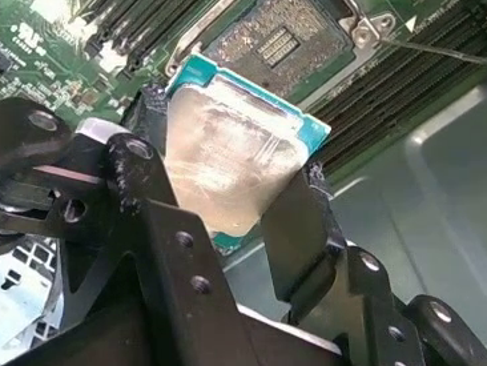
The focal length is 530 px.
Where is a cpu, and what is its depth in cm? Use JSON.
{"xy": [226, 155], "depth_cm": 14.6}
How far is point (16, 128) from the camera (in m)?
0.10
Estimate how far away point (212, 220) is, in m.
0.16
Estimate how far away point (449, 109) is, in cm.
28.8
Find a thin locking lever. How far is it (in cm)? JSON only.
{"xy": [459, 55], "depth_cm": 26.5}
